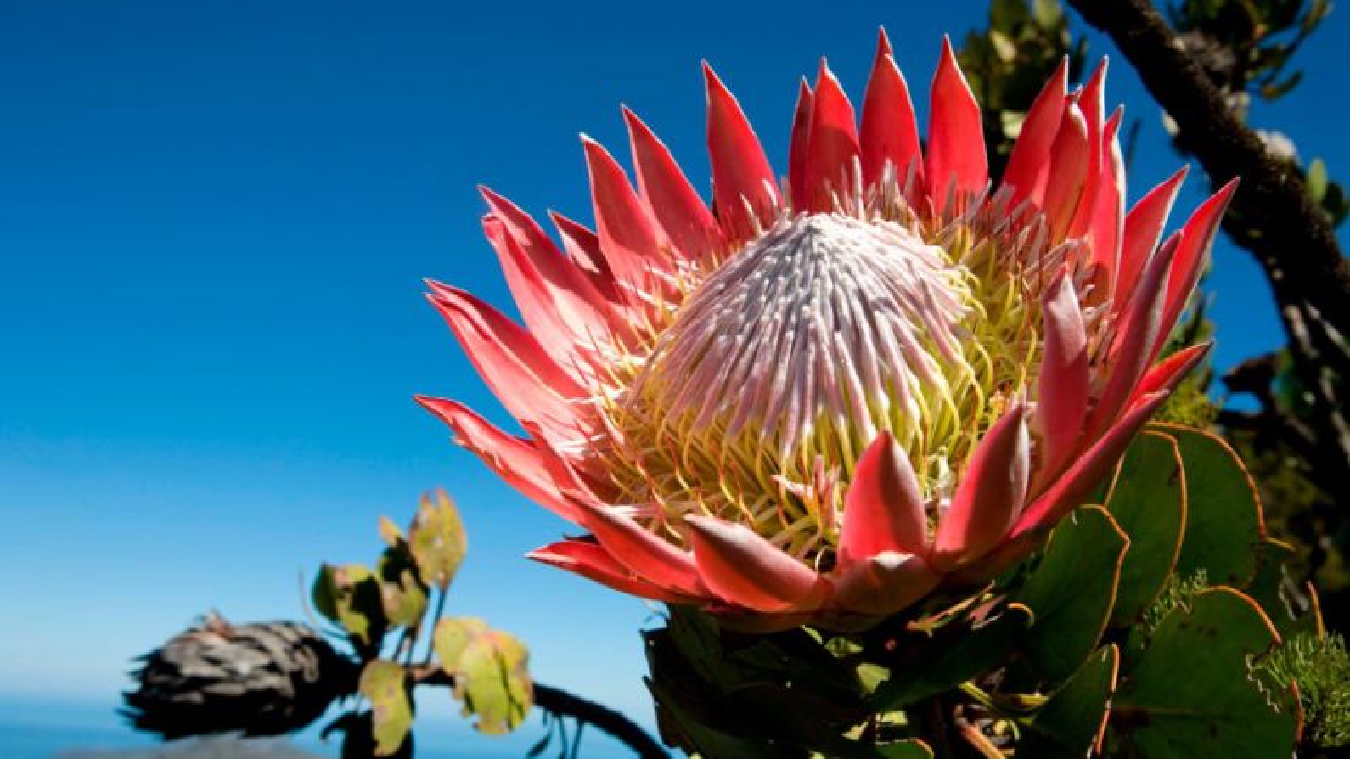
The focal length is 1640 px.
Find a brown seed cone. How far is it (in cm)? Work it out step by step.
Location: (238, 680)
Opposite edges: (123, 695), (355, 666)
Span in pixels = sqrt((355 - 123)^2 + (695 - 666)^2) = 234 px
Actual span ≈ 9.3 cm
Distance from the camera = focal length * actual span / span in pixels = 1640 * 9.3 / 234 = 65.2 cm
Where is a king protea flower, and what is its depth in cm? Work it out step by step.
Location: (834, 345)
Opposite edges: (461, 440), (1201, 257)
Span in pixels = sqrt((1201 - 461)^2 + (440 - 257)^2) = 762 px
Actual span ≈ 19.1 cm
Distance from the camera = focal length * actual span / span in pixels = 1640 * 19.1 / 762 = 41.1 cm
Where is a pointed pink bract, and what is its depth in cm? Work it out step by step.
Location: (953, 134)
Opposite edges: (943, 206), (948, 39)
Span in pixels = sqrt((948 - 943)^2 + (206 - 39)^2) = 167 px
Actual span ≈ 4.4 cm
Distance from the camera = focal length * actual span / span in pixels = 1640 * 4.4 / 167 = 43.2 cm
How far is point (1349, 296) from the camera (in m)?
0.424
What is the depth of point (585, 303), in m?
0.471
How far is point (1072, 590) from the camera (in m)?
0.342
